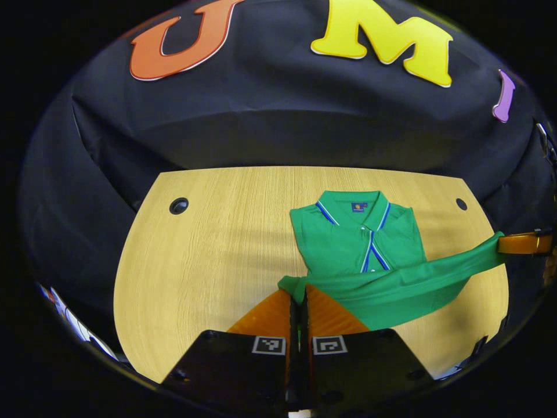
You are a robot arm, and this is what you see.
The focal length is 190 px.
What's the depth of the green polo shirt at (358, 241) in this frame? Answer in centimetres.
33 centimetres
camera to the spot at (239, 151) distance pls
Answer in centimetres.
42 centimetres
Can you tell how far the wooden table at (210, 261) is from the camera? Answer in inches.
13 inches
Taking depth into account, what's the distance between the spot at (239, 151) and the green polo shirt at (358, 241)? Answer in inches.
14 inches
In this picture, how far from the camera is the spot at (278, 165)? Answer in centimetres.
46 centimetres
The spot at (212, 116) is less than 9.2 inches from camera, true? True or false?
False
